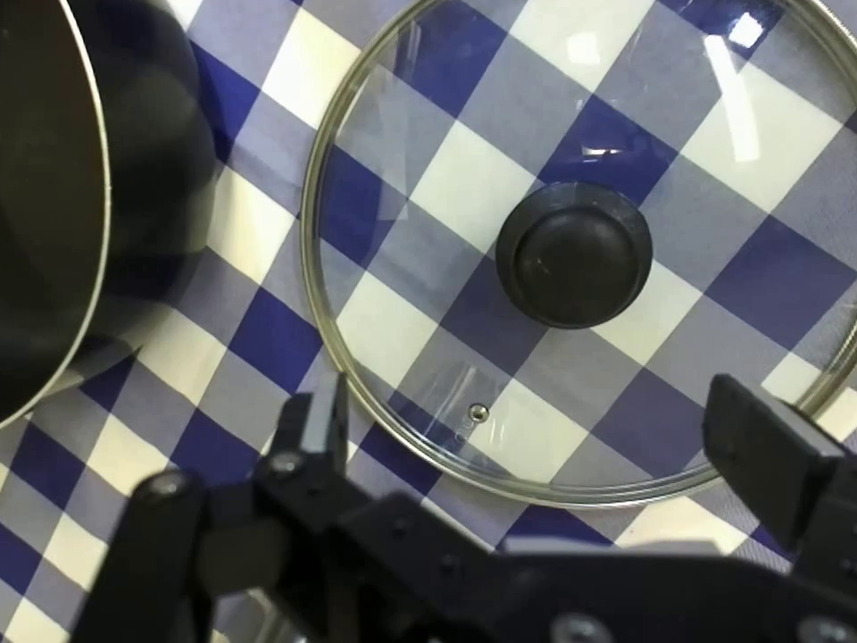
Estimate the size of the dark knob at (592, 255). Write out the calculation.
Physical size ≈ 6.0 cm
Endpoints: (495, 255), (653, 255)
Size in pixels = 653 - 495 = 158 px
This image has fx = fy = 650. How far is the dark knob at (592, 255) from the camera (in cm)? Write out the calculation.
Distance from the camera = focal length × physical size / size in pixels = 650 × 6.0 / 158 = 24.7 cm
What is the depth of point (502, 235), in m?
0.27
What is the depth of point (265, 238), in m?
0.33
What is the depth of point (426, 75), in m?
0.29
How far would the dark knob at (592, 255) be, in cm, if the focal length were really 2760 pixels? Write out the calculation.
Distance from the camera = focal length × physical size / size in pixels = 2760 × 6.0 / 158 = 104.8 cm
